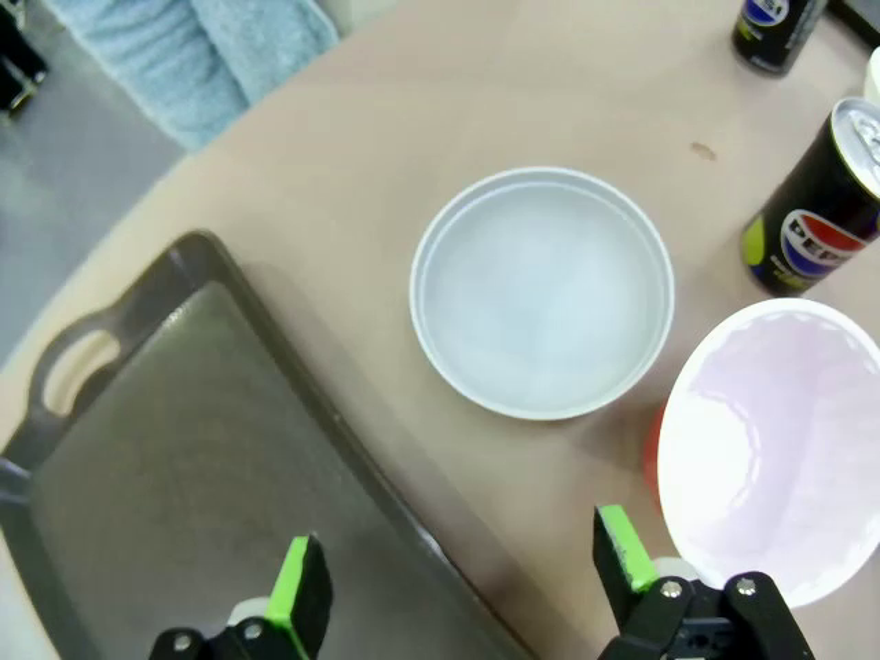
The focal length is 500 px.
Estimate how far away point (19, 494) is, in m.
0.270
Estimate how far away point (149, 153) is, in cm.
125.2
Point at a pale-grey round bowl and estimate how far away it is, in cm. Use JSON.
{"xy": [542, 292], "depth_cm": 25.0}
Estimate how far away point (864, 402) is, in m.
0.129
